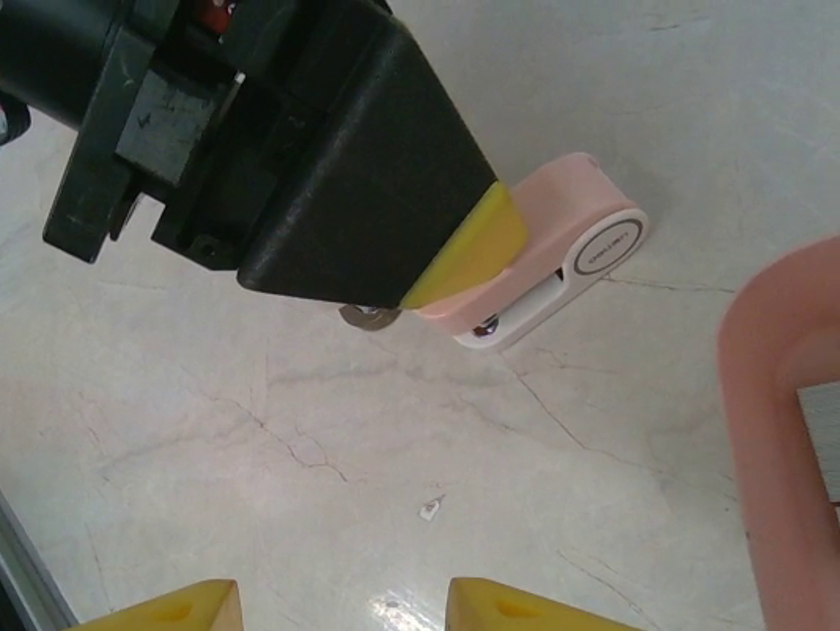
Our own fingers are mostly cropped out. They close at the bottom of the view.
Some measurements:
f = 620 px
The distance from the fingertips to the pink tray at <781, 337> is 0.123 m.
